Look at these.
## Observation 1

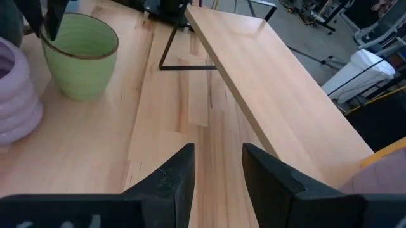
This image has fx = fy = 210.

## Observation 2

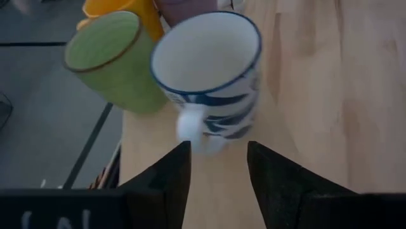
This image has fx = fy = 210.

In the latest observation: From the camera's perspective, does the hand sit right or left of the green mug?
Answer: right
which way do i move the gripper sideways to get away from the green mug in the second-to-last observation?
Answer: right
